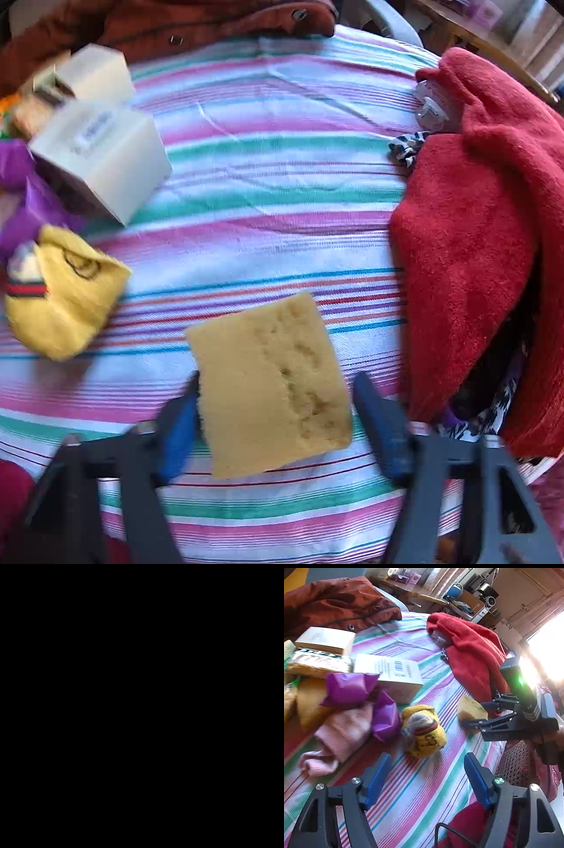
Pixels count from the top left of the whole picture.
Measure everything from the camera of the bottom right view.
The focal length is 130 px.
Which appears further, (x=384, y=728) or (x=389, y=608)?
(x=389, y=608)

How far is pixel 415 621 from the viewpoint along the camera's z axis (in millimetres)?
390

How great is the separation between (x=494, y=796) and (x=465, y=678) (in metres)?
0.30

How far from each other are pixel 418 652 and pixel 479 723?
0.718 ft

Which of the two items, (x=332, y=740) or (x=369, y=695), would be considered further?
(x=369, y=695)

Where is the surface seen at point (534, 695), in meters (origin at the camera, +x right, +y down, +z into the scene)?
(0.139, -0.019, 0.123)

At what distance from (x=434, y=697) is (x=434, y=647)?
0.605 ft

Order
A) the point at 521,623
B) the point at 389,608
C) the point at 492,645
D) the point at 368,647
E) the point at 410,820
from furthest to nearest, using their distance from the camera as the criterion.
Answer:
the point at 521,623, the point at 492,645, the point at 389,608, the point at 368,647, the point at 410,820

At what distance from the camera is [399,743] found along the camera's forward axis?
0.18 meters

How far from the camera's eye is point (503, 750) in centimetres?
28.6

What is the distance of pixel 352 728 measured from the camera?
4.67 inches

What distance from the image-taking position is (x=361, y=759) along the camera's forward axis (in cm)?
14.1

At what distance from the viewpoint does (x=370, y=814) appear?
11.0 centimetres

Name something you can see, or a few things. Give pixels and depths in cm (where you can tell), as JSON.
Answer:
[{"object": "cream box", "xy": [396, 675], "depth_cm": 17.0}, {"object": "sponge", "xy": [470, 708], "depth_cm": 24.3}, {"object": "red towel", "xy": [472, 652], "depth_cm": 31.6}, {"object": "rust jacket", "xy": [329, 604]}, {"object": "pink sock", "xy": [338, 738], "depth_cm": 10.6}]

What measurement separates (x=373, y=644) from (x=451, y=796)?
1.059ft

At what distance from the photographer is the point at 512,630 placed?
5.972ft

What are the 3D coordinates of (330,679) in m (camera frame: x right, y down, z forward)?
(-0.082, -0.026, 0.094)

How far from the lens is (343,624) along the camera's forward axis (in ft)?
0.66
